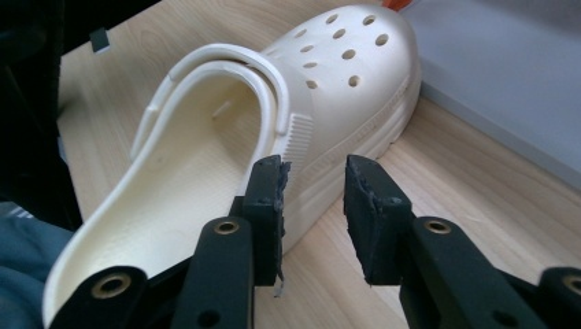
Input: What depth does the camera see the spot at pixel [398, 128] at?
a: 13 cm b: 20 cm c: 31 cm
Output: b
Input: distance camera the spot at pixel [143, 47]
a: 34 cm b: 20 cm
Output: a
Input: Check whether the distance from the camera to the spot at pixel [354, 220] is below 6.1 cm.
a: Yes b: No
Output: b
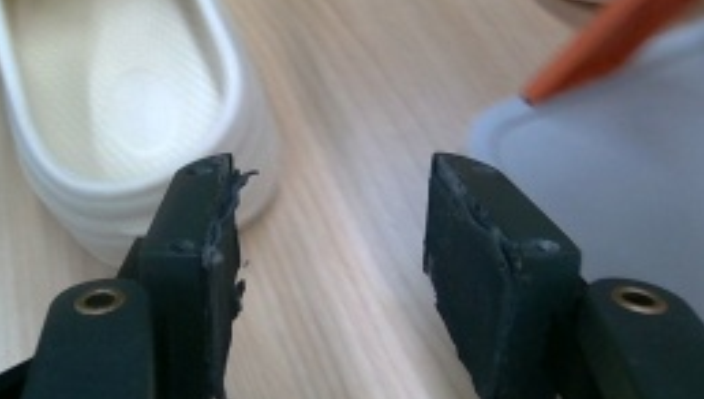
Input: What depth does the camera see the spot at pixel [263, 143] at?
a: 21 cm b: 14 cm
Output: a
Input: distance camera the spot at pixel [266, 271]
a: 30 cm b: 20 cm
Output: b
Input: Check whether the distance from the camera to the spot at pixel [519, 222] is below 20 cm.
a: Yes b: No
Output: a
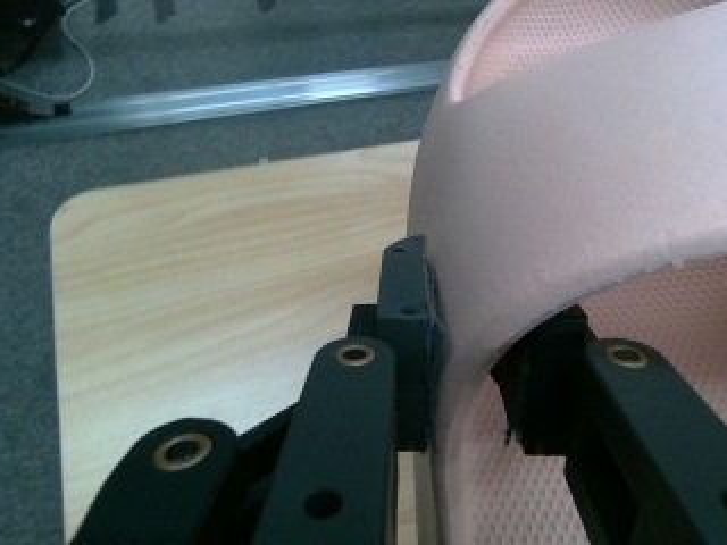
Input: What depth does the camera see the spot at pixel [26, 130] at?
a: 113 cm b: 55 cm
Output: a
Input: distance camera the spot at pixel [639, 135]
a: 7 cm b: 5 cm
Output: a
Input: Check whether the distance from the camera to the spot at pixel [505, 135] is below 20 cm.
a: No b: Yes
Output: b
